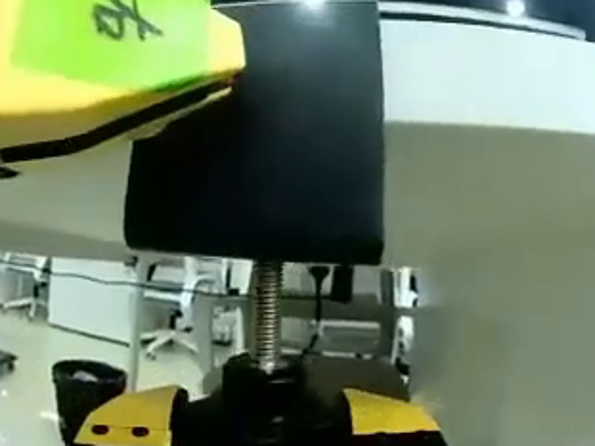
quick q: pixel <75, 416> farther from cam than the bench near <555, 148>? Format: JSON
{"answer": true}

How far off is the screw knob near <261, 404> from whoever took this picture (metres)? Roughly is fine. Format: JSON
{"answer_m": 0.09}

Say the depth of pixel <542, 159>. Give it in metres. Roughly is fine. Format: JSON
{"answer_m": 0.09}

